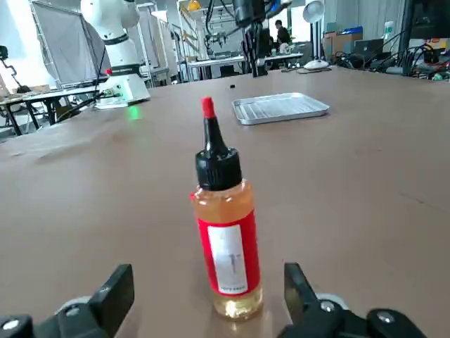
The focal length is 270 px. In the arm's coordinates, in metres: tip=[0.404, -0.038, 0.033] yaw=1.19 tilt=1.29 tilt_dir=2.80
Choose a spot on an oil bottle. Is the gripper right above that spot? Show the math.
Oil bottle: pixel (225, 239)
Where the gripper would land: (211, 265)
Gap right in the picture ≈ 0.011 m
Gap up in the picture ≈ -0.008 m, after correcting for the viewing angle (in raw pixels, the point is above the landing spot)
Picture right, in the arm's axes = (cos(yaw), sin(yaw)) = (cos(1.19), sin(1.19)) = (0.372, 0.928)
Picture up, in the arm's axes = (-sin(yaw), cos(yaw)) = (-0.928, 0.372)
Move = gap right × picture right + gap up × picture up = 0.011 × (0.372, 0.928) + (-0.008) × (-0.928, 0.372) = (0.012, 0.007) m
Target = tip + move = (0.404, -0.038) + (0.012, 0.007) = (0.416, -0.031) m
Distance to move = √(0.012² + 0.007²) = 0.014 m
Lined up (within 0.02 m)? 0.014 < 0.02, so yes
